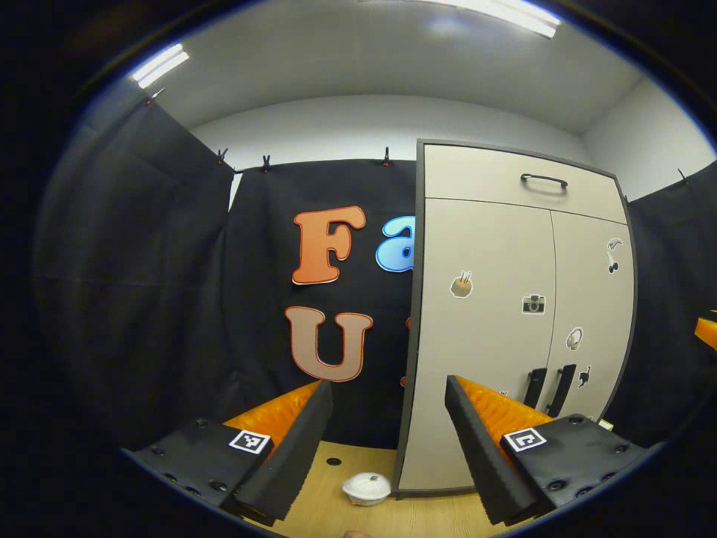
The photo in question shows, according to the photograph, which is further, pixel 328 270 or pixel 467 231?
pixel 328 270

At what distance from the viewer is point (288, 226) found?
0.967 meters

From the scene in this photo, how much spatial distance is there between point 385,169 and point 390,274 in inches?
20.56

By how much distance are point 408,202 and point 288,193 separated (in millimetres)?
528

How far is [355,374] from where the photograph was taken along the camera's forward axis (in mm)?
835

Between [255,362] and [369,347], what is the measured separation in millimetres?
475

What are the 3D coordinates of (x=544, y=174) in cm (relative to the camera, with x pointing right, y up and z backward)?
(45.5, 27.4, -41.8)

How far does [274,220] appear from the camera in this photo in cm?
98.0

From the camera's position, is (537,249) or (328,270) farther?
(328,270)

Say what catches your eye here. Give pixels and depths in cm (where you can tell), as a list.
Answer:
- small white lidded bowl (367, 488)
- shoe cabinet (506, 322): 41.2 cm

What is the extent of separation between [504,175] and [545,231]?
0.583 feet

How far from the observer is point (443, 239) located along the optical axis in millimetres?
465

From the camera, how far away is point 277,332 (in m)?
0.908

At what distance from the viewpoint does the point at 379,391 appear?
0.808 meters

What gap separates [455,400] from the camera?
0.112 metres

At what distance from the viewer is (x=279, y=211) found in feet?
3.231

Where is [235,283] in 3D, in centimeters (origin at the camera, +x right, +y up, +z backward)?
(-50.1, -6.5, -88.1)
